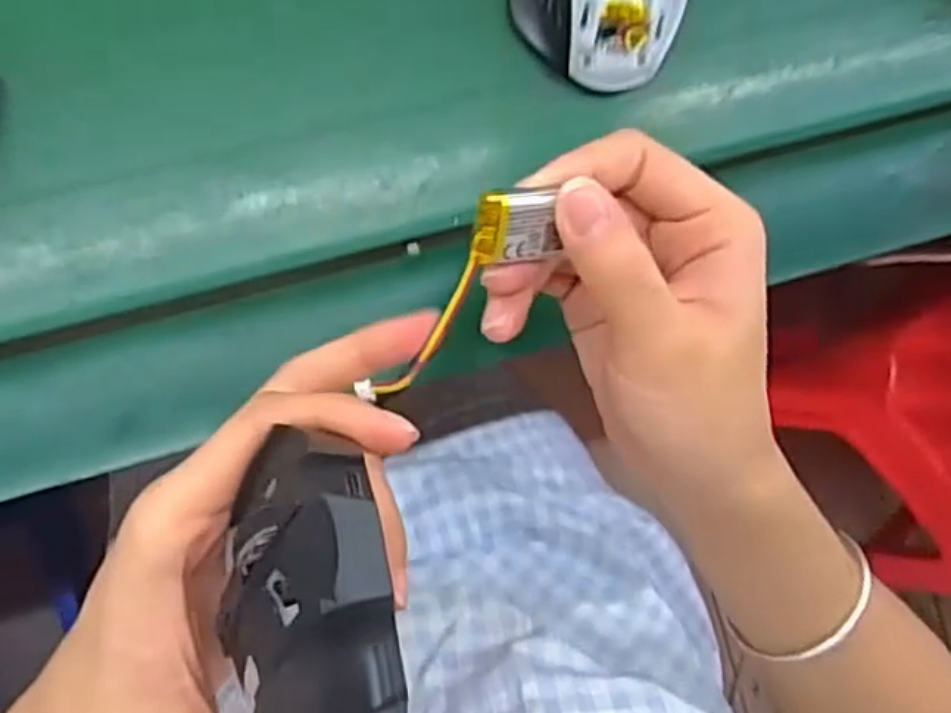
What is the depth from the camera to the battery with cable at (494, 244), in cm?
23.8
